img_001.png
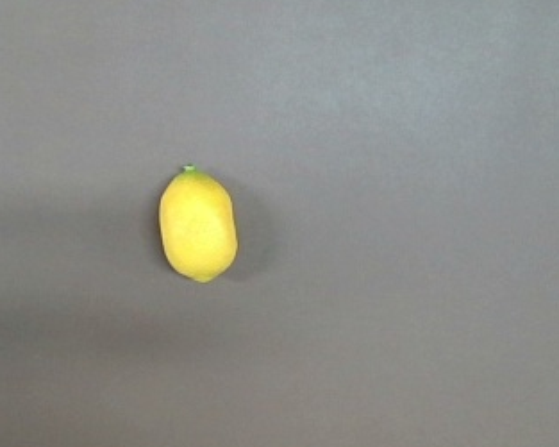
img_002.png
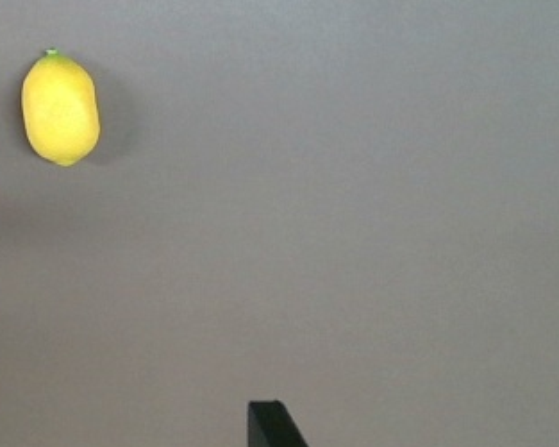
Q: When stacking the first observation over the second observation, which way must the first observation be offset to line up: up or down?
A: up
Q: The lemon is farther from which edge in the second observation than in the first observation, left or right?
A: right
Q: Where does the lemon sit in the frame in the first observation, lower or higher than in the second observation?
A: lower
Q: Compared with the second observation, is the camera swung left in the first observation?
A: yes
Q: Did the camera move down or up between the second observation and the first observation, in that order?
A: up
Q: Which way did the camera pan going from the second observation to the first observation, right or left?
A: left
